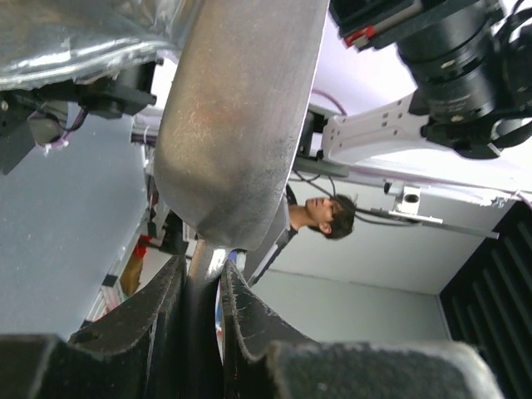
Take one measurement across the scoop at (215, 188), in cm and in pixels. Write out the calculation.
Physical size ≈ 3.9 cm
Edge pixels: (154, 173), (278, 204)
Size in pixels = √((278 - 154)² + (204 - 173)²) = 128 px
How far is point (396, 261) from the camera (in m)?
3.080
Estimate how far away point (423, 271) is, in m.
3.129
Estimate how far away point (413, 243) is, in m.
2.924
